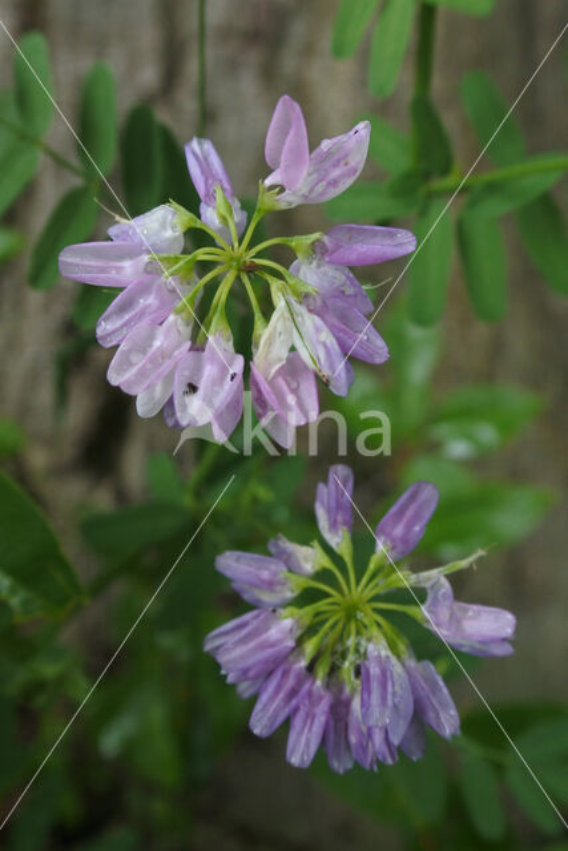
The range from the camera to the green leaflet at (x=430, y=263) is 0.181 m.
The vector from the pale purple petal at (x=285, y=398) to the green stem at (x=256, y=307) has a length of 0.009 m.
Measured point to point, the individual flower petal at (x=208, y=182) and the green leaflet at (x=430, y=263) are 0.052 m apart.
